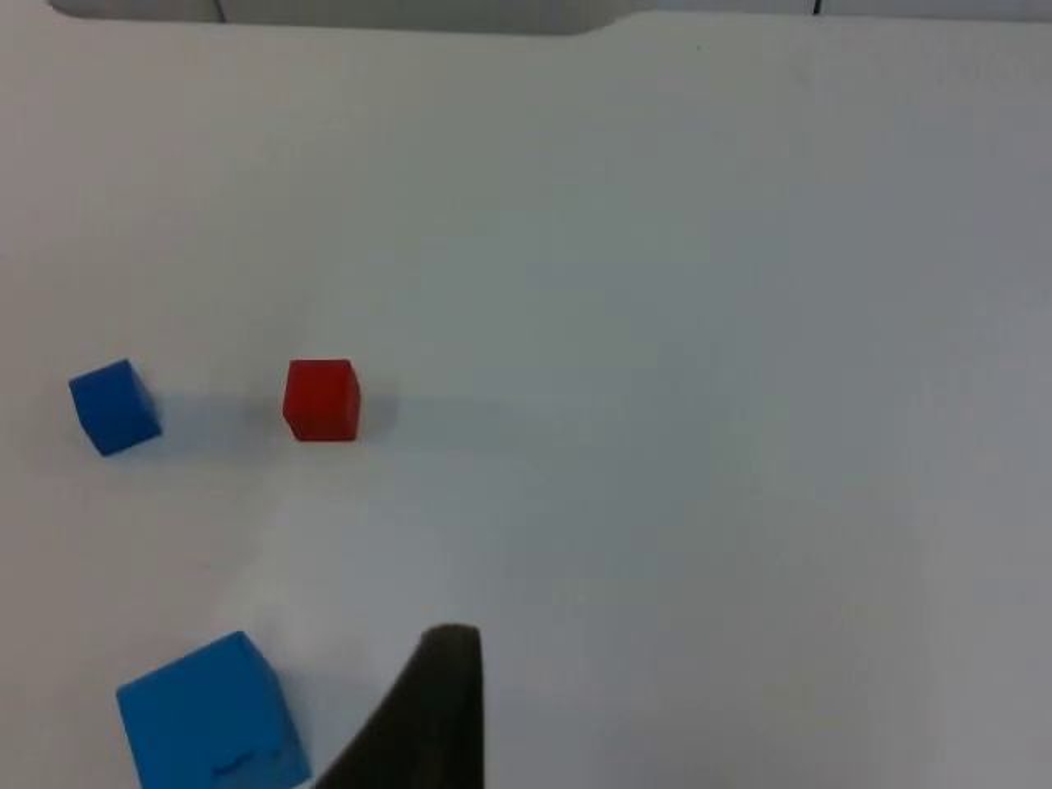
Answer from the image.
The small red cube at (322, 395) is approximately 34 millimetres in width.
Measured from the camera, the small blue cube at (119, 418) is 466 millimetres away.
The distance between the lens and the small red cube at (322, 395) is 462 millimetres.
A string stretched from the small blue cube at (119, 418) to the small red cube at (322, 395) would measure 95 millimetres.
